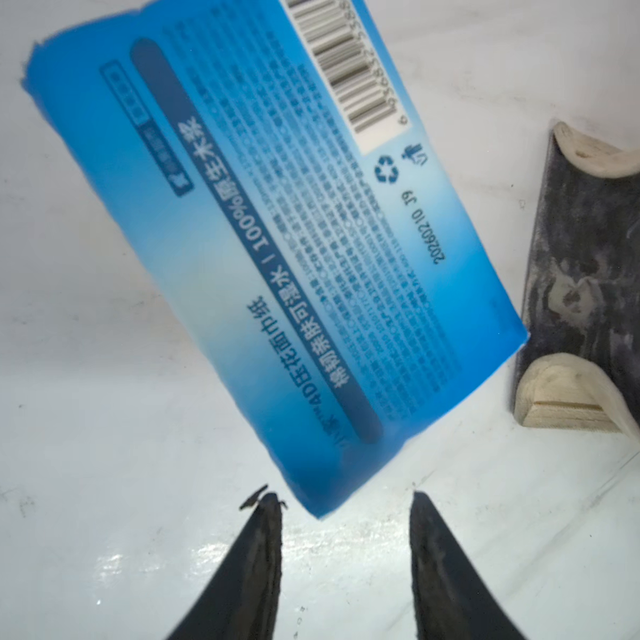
finger alignment to the blue pack at x=232, y=116 ... 24 mm left, 88 mm up
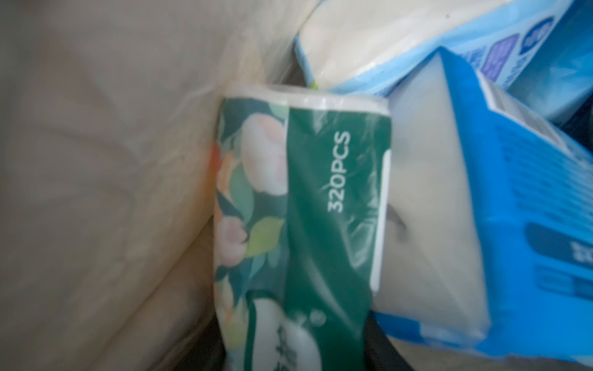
finger alignment to the pale blue pack at x=499, y=40 ... 78 mm right, 97 mm up
